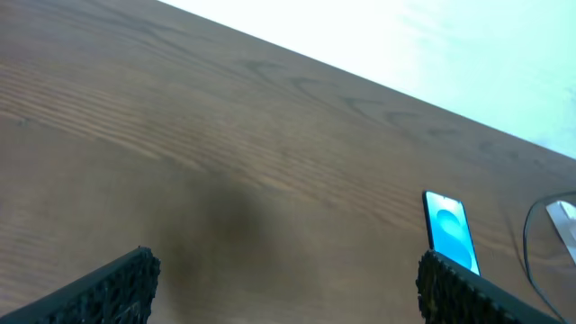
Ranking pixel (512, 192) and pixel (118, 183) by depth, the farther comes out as pixel (512, 192).
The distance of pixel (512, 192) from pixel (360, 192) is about 36.3 centimeters.
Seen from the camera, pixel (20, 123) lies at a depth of 33.1 centimeters.
